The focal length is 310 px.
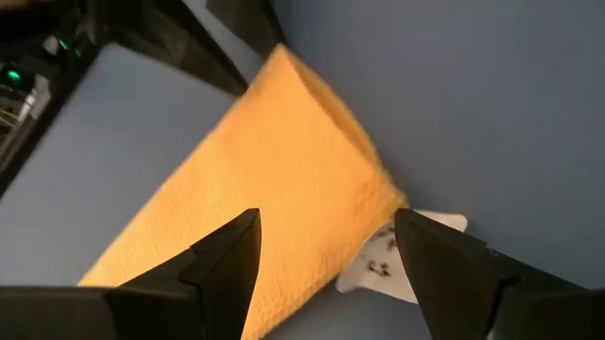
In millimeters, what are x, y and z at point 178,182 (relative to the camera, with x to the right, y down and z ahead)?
(-85, 7, 206)

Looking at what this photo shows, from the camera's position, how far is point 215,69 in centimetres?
18.1

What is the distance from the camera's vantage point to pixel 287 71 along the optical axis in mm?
173

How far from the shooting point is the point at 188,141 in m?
0.225

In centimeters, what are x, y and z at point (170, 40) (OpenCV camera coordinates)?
(-7.5, -7.4, 16.9)

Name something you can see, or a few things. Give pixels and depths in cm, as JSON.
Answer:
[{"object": "small white tag", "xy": [376, 268], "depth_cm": 12.3}]

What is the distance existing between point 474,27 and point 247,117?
123 millimetres

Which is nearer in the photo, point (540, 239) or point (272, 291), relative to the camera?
point (540, 239)

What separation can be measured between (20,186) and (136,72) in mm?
296

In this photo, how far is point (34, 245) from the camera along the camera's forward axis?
34.6 centimetres

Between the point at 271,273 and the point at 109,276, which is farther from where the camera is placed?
the point at 109,276

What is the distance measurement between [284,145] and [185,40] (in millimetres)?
82

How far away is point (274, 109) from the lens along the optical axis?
174 millimetres

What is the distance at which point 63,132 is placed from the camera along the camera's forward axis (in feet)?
1.281

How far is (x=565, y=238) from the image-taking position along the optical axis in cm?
9.4

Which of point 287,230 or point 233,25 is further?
point 233,25

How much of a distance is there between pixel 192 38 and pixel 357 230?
0.138m

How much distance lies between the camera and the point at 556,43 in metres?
0.108
